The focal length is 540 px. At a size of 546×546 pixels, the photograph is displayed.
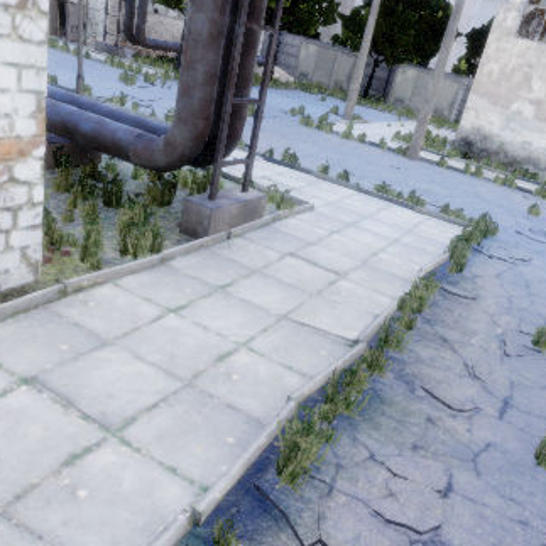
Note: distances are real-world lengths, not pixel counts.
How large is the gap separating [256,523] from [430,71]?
4433 cm

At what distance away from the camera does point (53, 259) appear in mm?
7204

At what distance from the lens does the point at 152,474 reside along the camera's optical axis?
4189mm

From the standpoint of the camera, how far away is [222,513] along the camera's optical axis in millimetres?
3968

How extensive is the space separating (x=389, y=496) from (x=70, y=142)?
916cm

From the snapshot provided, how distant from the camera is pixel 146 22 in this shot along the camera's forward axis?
111 ft

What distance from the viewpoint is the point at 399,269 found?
377 inches

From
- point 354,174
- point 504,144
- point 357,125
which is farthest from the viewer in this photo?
point 357,125

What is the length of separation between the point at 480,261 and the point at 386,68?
41320 mm

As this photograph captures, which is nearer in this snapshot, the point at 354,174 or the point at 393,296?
the point at 393,296

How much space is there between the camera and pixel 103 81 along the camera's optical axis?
898 inches

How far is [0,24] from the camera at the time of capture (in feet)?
16.9

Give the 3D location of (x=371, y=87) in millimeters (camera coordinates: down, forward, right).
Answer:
(-16722, 48972, 8981)

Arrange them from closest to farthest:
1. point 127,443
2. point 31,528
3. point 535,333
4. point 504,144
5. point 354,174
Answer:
point 31,528 → point 127,443 → point 535,333 → point 354,174 → point 504,144

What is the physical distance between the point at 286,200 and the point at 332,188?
11.5 ft

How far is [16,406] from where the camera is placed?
181 inches

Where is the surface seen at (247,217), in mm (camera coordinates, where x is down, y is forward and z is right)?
(-973, 9642, -422)

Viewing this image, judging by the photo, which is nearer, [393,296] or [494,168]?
[393,296]

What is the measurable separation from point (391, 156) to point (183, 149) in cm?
1434

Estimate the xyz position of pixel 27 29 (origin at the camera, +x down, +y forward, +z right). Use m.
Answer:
(-2.32, 5.38, -2.33)

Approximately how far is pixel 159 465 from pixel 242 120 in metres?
6.64

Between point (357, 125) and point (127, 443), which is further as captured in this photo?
point (357, 125)

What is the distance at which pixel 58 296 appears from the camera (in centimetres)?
631
